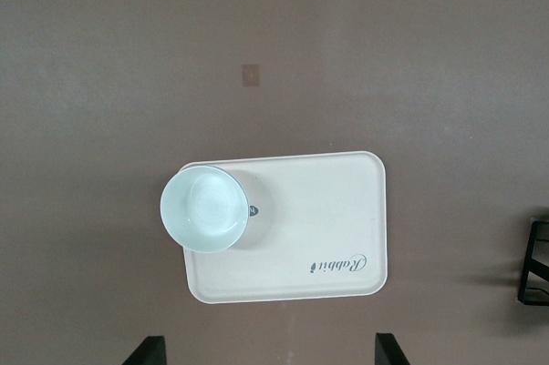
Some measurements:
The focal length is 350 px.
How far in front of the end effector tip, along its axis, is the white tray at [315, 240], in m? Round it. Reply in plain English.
Depth-wise, along the approach, the white tray at [315, 240] lies in front of the fingers by 0.38 m.
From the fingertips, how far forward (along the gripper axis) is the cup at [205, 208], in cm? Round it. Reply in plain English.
Depth-wise, along the approach, the cup at [205, 208] lies in front of the fingers by 36 cm.
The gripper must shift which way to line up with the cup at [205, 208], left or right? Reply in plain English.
With the gripper as reference, the cup at [205, 208] sits to the left.
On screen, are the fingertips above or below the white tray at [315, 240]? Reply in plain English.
In the photo, the fingertips are below the white tray at [315, 240].
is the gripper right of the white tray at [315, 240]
No
